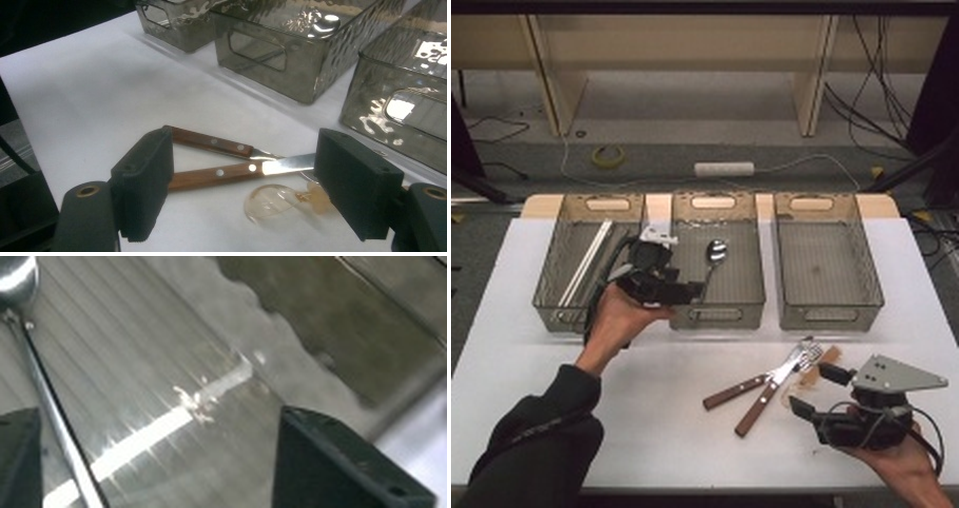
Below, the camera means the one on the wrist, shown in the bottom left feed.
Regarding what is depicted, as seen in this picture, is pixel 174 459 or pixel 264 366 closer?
pixel 174 459

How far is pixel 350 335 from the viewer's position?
0.283m

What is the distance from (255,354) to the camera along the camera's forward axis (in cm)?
25.7

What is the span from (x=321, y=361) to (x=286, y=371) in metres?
0.021

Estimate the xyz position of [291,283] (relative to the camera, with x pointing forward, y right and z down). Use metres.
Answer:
(0.291, 0.034, -0.052)

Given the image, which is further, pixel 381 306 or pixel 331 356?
pixel 381 306

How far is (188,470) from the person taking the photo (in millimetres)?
212

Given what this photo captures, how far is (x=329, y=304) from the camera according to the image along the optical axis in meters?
0.291

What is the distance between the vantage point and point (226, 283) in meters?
0.276

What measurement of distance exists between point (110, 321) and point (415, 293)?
0.581 feet

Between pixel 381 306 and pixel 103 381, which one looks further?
pixel 381 306

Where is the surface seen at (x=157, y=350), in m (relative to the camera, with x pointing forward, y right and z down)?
(0.239, -0.031, -0.015)

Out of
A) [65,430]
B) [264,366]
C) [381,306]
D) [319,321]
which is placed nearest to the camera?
[65,430]

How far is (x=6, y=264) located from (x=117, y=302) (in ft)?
0.185

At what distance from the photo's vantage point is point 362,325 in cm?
29.0

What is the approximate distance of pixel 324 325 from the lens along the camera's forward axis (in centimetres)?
28.1

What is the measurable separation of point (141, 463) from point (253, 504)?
0.159 ft

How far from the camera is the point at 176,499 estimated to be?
0.204 m

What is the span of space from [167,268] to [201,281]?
0.059 ft

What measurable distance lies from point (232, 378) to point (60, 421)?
3.24 inches

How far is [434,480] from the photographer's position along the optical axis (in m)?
0.253

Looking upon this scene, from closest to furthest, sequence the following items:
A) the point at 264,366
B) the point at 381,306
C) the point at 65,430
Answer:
the point at 65,430
the point at 264,366
the point at 381,306

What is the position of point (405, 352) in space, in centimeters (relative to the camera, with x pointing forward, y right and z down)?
(29.0, 9.1, -1.5)
